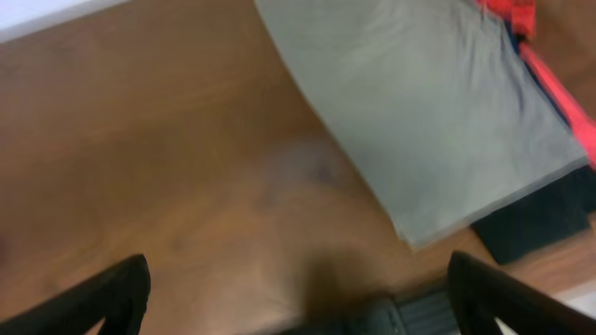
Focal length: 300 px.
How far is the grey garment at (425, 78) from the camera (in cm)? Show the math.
Actual size ≈ 32.4 cm
Opposite edges: (334, 136), (504, 29)
Size in the image = √((504 − 334)² + (136 − 29)²) = 201 px
Depth = focal length × actual size ÷ size in the image = 300 × 32.4 ÷ 201 = 48.4 cm
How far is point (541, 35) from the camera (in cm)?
48.8
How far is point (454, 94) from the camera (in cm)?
45.5
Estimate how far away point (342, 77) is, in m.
0.488
